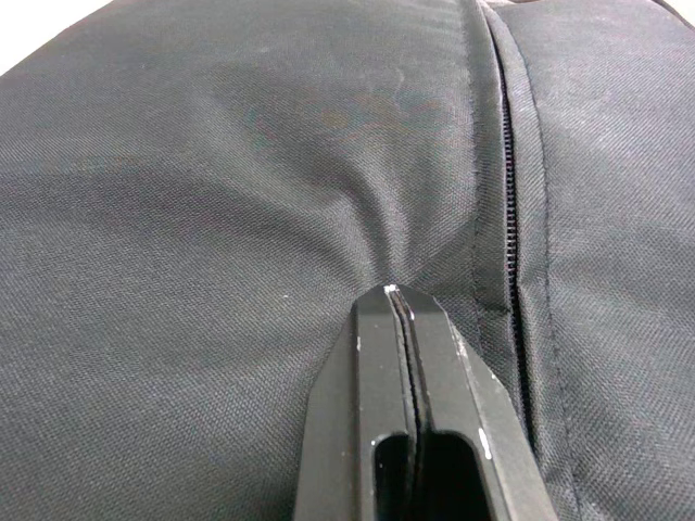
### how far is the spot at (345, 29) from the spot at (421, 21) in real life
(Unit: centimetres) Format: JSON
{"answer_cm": 2.9}

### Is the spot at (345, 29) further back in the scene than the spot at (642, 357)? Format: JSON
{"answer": true}

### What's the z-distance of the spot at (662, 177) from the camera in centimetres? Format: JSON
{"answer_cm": 10.8}

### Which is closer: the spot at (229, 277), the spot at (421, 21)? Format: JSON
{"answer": "spot at (229, 277)"}

